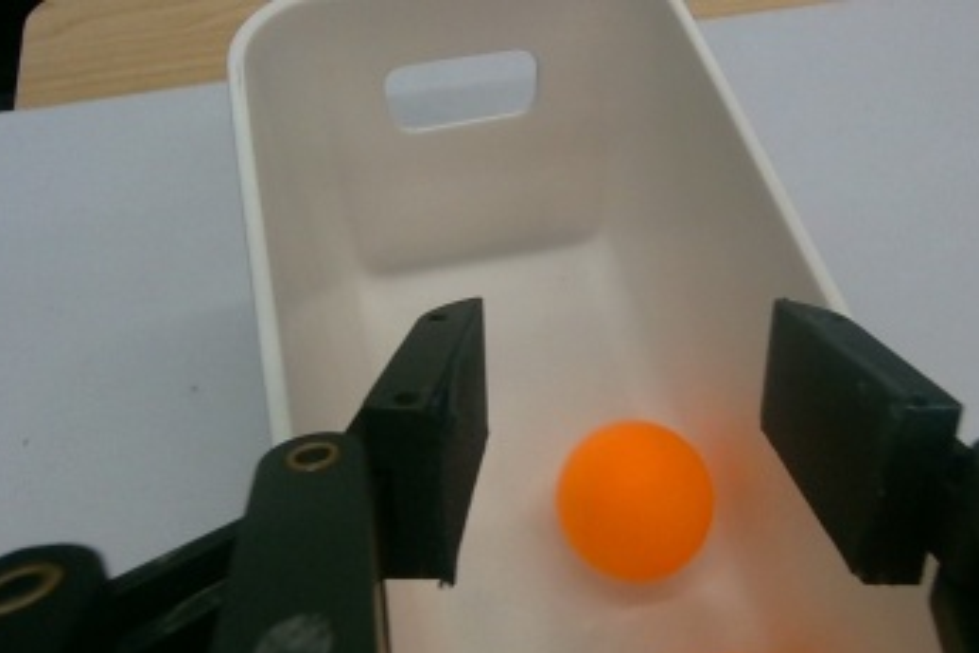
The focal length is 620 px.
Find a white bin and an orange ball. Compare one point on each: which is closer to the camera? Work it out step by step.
White bin: at (591, 208), depth ≈ 20.9 cm
Orange ball: at (634, 489), depth ≈ 16.1 cm
Comparison: 16.1 < 20.9
Closer: orange ball
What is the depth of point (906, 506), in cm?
7.3
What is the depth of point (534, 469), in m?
0.185
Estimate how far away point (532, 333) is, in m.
0.205
